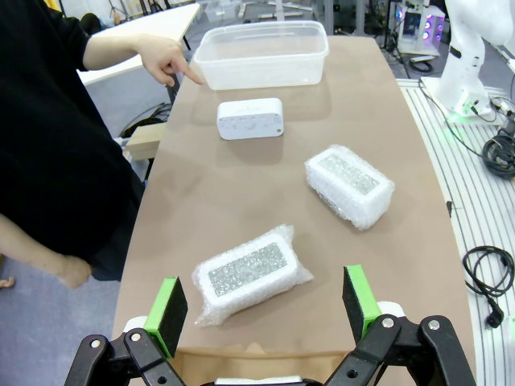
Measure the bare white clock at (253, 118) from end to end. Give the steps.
Real span ≈ 13.5 cm
Edge pixels: (216, 122), (283, 116)
Apparent span = √((283 − 216)² + (122 − 116)²) = 67 px
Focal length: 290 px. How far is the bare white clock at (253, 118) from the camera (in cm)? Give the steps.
Distance = focal length × real span / apparent span = 290 × 13.5 / 67 = 58.4 cm
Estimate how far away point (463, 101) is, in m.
0.724
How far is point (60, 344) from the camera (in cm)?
127.1
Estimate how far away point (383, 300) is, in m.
0.405
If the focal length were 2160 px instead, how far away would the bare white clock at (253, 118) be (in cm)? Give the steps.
Distance = focal length × real span / apparent span = 2160 × 13.5 / 67 = 435.2 cm
